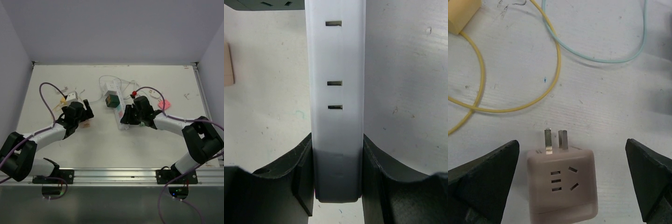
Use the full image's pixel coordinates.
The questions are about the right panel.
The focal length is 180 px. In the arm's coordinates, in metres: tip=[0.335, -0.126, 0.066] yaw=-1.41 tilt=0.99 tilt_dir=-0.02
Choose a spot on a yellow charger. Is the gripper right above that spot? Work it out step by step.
Yellow charger: pixel (458, 14)
Where the gripper would land: (563, 142)
Gap right in the image ≈ -0.100 m
Gap up in the image ≈ 0.114 m
Image right, in the arm's axes = (cos(yaw), sin(yaw)) = (cos(-1.41), sin(-1.41)) = (0.160, -0.987)
Image up, in the arm's axes = (-sin(yaw), cos(yaw)) = (0.987, 0.160)
Move = gap right · image right + gap up · image up = -0.100 · (0.160, -0.987) + 0.114 · (0.987, 0.160) = (0.097, 0.117) m
New position = tip + move = (0.335, -0.126) + (0.097, 0.117) = (0.432, -0.009) m
Distance to move = √(0.097² + 0.117²) = 0.152 m
Lined up (within 0.02 m)? 0.152 ≥ 0.02, so no
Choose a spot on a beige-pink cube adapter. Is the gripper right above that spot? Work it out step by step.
Beige-pink cube adapter: pixel (561, 186)
Where the gripper would land: (563, 142)
Gap right in the image ≈ -0.008 m
Gap up in the image ≈ -0.033 m
Image right, in the arm's axes = (cos(yaw), sin(yaw)) = (cos(-1.41), sin(-1.41)) = (0.160, -0.987)
Image up, in the arm's axes = (-sin(yaw), cos(yaw)) = (0.987, 0.160)
Move = gap right · image right + gap up · image up = -0.008 · (0.160, -0.987) + (-0.033) · (0.987, 0.160) = (-0.034, 0.003) m
New position = tip + move = (0.335, -0.126) + (-0.034, 0.003) = (0.301, -0.123) m
Distance to move = √((-0.034)² + 0.003²) = 0.034 m
Lined up (within 0.02 m)? 0.034 ≥ 0.02, so no
